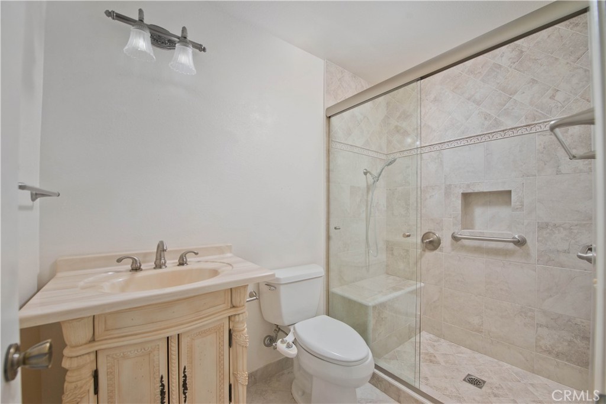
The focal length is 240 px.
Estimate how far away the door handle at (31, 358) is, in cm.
44.3
